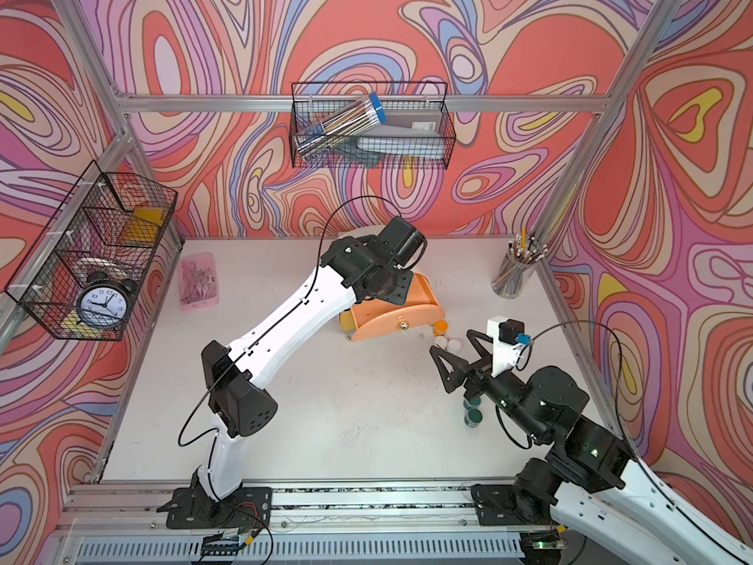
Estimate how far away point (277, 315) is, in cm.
49.7
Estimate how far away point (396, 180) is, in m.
1.114
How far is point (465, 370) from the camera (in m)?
0.594
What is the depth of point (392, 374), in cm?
93.2
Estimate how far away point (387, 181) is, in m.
1.116
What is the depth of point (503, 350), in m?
0.581
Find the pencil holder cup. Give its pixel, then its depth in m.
(524, 252), 0.969 m
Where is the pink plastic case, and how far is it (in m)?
(197, 283), 1.091 m
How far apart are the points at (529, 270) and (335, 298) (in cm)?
72.7
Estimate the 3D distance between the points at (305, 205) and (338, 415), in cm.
62.7
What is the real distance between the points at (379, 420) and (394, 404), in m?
0.055
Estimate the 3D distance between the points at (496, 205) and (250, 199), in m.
0.765
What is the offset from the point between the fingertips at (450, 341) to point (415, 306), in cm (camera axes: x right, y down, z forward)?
-5.2, -6.0, 6.2
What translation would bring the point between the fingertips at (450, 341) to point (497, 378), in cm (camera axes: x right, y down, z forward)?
5.0, 4.2, -9.1
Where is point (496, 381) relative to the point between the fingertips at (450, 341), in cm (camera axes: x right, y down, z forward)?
4.8, 4.7, -9.2
